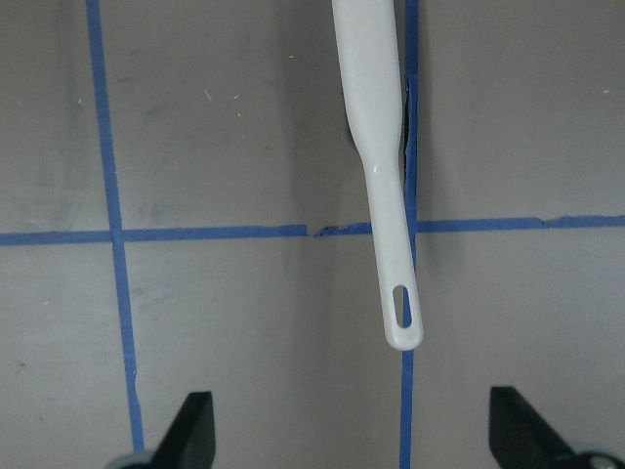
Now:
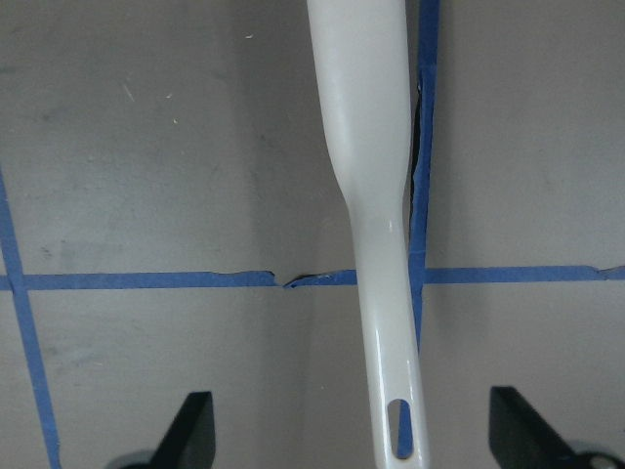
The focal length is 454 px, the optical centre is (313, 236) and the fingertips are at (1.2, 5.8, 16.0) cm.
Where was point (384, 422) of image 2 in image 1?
[391, 303]
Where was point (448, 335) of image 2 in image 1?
[436, 272]
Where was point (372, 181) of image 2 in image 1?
[378, 139]
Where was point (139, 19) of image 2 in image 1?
[217, 45]
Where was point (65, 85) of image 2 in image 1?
[164, 90]
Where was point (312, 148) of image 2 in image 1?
[334, 133]
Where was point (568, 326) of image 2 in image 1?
[525, 265]
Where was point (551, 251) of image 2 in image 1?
[507, 206]
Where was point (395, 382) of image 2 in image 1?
[398, 274]
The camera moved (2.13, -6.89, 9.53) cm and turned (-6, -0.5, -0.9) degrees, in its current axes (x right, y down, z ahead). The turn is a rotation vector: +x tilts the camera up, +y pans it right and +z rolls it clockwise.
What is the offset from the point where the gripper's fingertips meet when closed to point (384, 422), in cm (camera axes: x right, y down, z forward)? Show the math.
In image 1: (391, 303)
Lens distortion: small
Corrected for the turn = (391, 303) rotated by (6, 0.5, 0.9) degrees = (394, 256)
Disparity in y = 256 - 422 = -166 px
Pixels from centre = 256 - 236 = 20 px
Depth = (focal length * move down - pixels from centre * move ahead) / disparity = (454 * (-6.89) - 20 * 9.53) / (-166) = (-3128.06 - 190.6) / (-166) = -3318.66 / (-166) = 20.0 cm
Right of the camera = (x - centre x) * depth / focal length = (384 - 313) * 20.0 / 454 = 3.1 cm
Down from the camera = (y - centre y) * depth / focal length = (422 - 236) * 20.0 / 454 = 8.2 cm
From the fingertips = (right, down, depth) - fingertips = (3.1, 8.2, 20.0) - (1.2, 5.8, 16.0) = (1.9, 2.4, 4.0) cm
Is that point where the fingertips would close? no
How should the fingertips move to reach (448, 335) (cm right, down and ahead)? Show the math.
In image 1: (436, 272)
Lens distortion: small
Corrected for the turn = (436, 272) rotated by (6, 0.5, 0.9) degrees = (440, 226)
Disparity in y = 226 - 335 = -109 px
Pixels from centre = 226 - 236 = -10 px
Depth = (focal length * move down - pixels from centre * move ahead) / disparity = (454 * (-6.89) - (-10) * 9.53) / (-109) = (-3128.06 - (-95.3)) / (-109) = -3032.76 / (-109) = 27.8 cm
Right of the camera = (x - centre x) * depth / focal length = (448 - 313) * 27.8 / 454 = 8.3 cm
Down from the camera = (y - centre y) * depth / focal length = (335 - 236) * 27.8 / 454 = 6.1 cm
From the fingertips = (right, down, depth) - fingertips = (8.3, 6.1, 27.8) - (1.2, 5.8, 16.0) = (7.1, 0.3, 11.8) cm
Is that point where the fingertips would close? no
